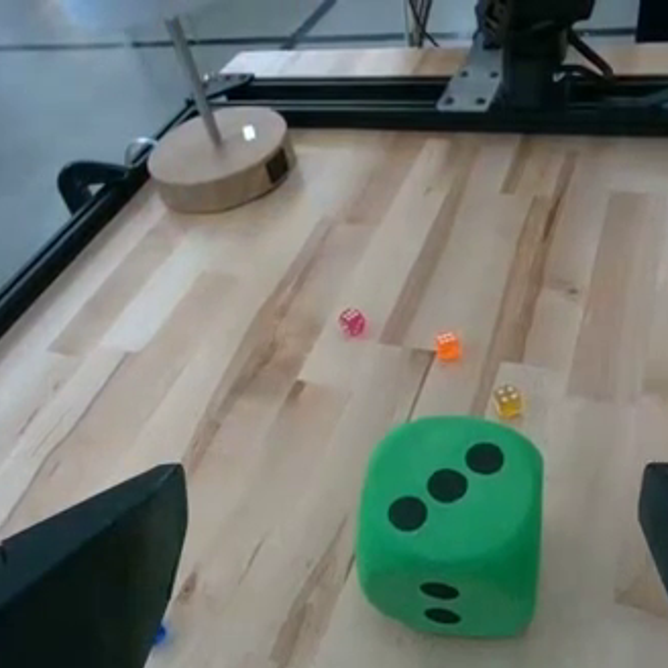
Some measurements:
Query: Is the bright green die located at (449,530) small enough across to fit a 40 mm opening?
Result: no
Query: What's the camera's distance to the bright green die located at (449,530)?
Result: 10.7 in
